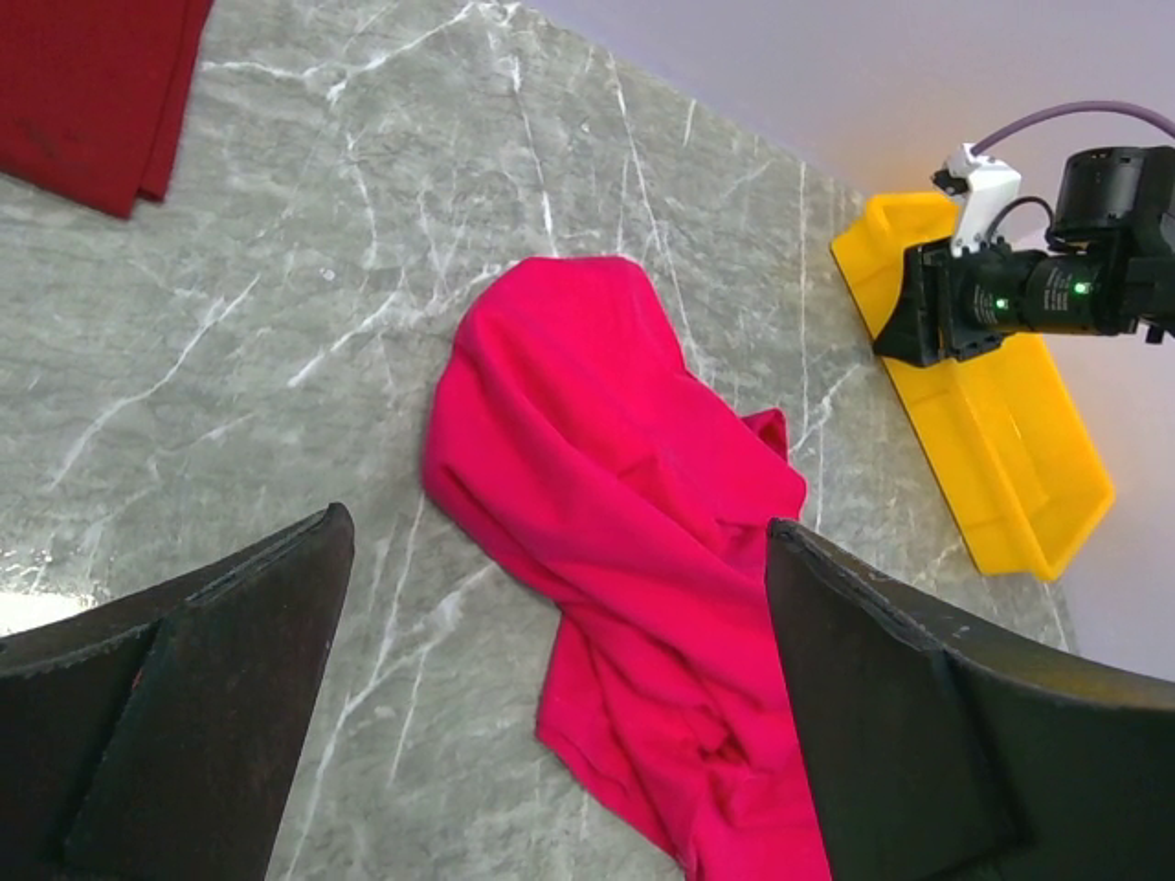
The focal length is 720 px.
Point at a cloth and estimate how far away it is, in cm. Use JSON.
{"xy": [584, 459], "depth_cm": 34.5}
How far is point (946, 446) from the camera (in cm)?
64.8
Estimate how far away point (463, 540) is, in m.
0.365
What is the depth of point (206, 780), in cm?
9.4
